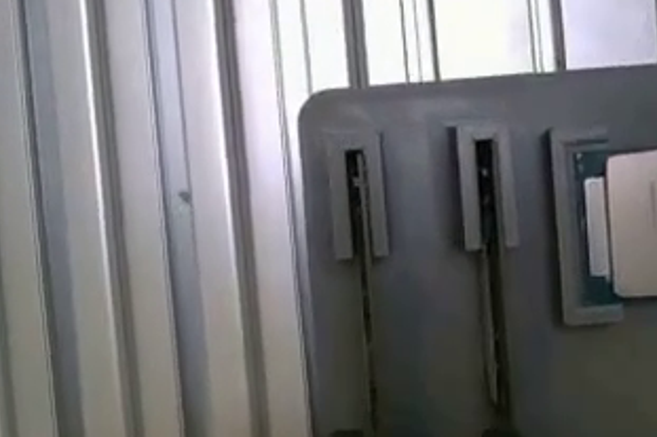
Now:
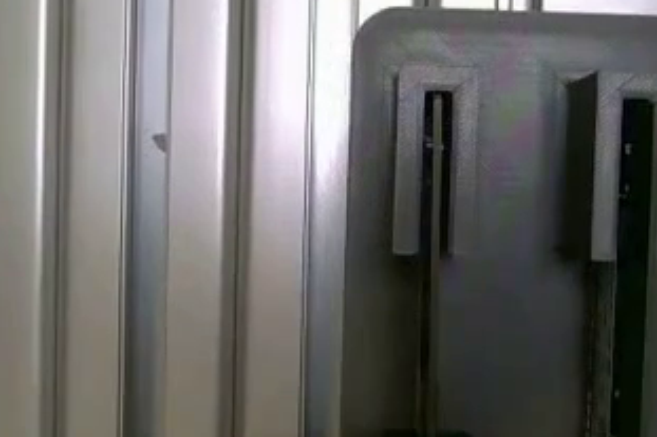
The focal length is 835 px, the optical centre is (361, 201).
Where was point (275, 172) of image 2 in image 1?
[267, 210]
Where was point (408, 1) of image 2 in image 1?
[344, 80]
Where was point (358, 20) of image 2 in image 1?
[303, 101]
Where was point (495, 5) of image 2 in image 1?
[405, 76]
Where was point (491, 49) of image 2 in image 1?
[400, 113]
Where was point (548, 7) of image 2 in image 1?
[439, 74]
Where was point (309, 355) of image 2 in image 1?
[302, 331]
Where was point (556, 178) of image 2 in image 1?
[453, 194]
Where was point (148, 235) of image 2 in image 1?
[183, 261]
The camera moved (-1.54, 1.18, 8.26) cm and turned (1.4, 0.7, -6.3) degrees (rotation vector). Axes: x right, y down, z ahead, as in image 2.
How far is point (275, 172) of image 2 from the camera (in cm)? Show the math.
Same point in image 1: (267, 210)
Lens distortion: small
Corrected for the turn = (267, 210) rotated by (-1.4, -0.7, 6.3) degrees = (255, 219)
Disparity in y = 219 − 172 = 47 px
Pixels from centre = 219 − 201 = 18 px
Depth = (focal length × move down − pixels from centre × move ahead) / disparity = (835 × 1.18 − 18 × 8.26) / 47 = (985.3 − 148.68) / 47 = 836.62 / 47 = 17.8 cm
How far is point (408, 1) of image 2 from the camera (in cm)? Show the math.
Same point in image 1: (344, 80)
Lens distortion: small
Corrected for the turn = (344, 80) rotated by (-1.4, -0.7, 6.3) degrees = (346, 99)
Disparity in y = 99 − 1 = 98 px
Pixels from centre = 99 − 201 = -102 px
Depth = (focal length × move down − pixels from centre × move ahead) / disparity = (835 × 1.18 − (-102) × 8.26) / 98 = (985.3 − (-842.52)) / 98 = 1827.82 / 98 = 18.7 cm
